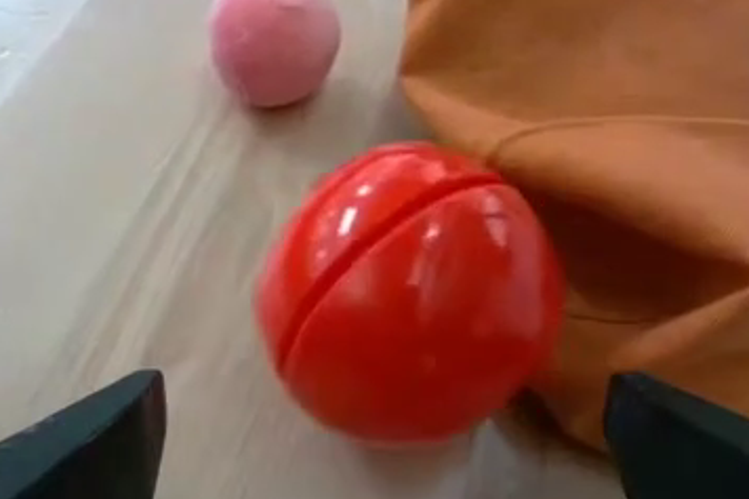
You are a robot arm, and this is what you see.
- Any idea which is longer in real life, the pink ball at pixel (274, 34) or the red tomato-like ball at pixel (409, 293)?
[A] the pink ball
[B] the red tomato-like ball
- [B]
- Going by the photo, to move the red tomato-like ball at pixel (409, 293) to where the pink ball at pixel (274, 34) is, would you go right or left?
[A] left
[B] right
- [A]
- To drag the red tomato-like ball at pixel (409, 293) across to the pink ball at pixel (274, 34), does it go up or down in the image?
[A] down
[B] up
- [B]
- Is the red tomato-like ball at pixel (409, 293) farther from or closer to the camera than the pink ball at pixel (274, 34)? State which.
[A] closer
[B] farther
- [A]
